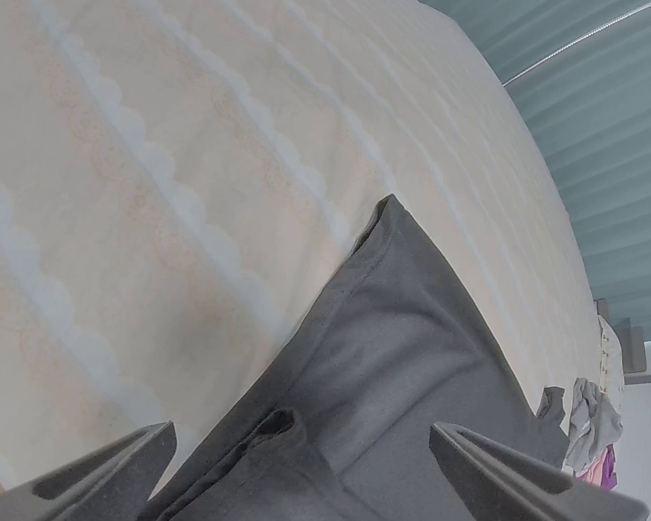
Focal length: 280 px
how much farther pixel x=555, y=377 is than pixel x=191, y=421: 12 in
foreground pick, pixel x=291, y=323 vs pixel x=147, y=482: pixel x=147, y=482
range to pixel x=72, y=175: 4 in
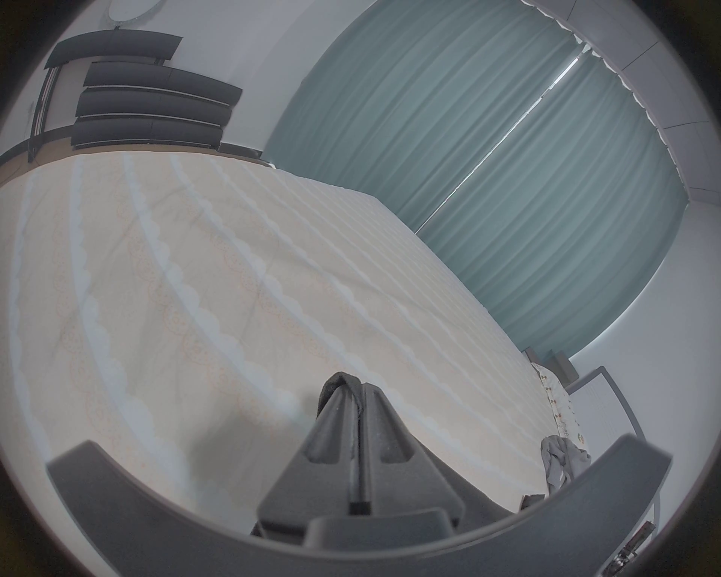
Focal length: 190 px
how much farther pixel x=516, y=287 is than pixel x=295, y=407: 41 in
foreground pick, pixel x=320, y=314 vs pixel x=477, y=363: pixel x=320, y=314
range to pixel x=308, y=246: 11 in
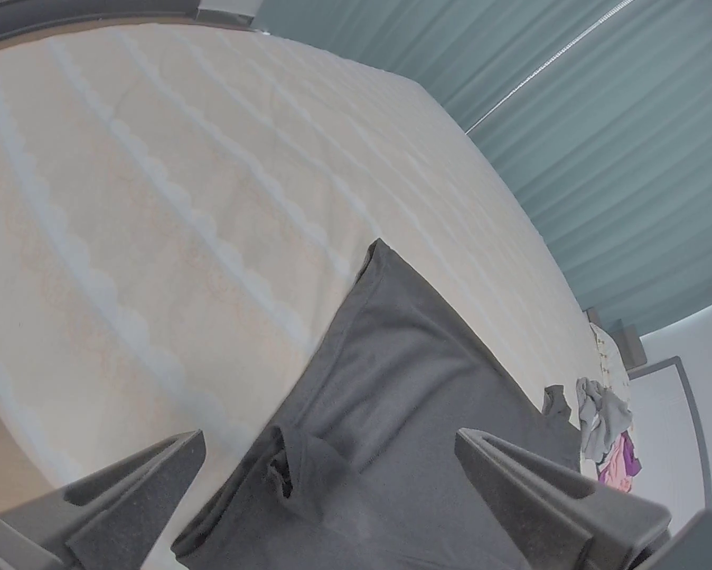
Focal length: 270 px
foreground pick, pixel x=122, y=426 vs pixel x=460, y=378: pixel x=122, y=426
range to pixel x=146, y=439: 4 in
